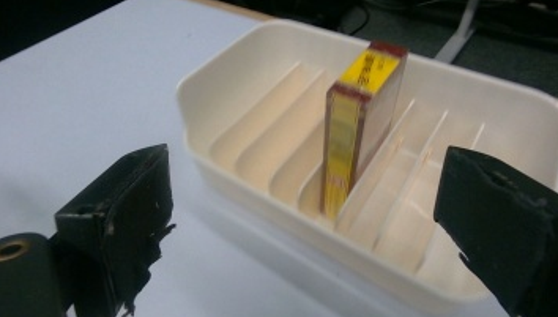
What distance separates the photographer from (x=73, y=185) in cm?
30.7

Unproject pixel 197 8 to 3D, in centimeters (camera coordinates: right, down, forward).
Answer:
(-12.8, -23.7, 53.0)

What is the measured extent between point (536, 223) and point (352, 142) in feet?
0.436

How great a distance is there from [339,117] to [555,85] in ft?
5.341

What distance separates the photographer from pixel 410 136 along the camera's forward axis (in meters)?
0.291

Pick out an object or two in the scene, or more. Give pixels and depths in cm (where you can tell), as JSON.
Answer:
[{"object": "box", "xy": [353, 126], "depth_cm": 18.7}, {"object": "tray", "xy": [267, 190]}]

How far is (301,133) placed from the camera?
283 millimetres

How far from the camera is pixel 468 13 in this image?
4.922 feet

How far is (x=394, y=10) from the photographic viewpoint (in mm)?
1844

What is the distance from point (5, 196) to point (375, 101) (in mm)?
329

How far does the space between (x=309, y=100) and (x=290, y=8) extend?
1.513m

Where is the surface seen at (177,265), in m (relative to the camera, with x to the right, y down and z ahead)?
(-0.075, 0.079, 0.254)

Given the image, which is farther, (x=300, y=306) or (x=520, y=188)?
(x=300, y=306)

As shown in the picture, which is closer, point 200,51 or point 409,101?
point 409,101

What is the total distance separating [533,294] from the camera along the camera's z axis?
67mm

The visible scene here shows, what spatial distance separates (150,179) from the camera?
7.7 centimetres

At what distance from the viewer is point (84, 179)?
311 mm

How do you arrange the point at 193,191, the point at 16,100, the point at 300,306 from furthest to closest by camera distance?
the point at 16,100 → the point at 193,191 → the point at 300,306
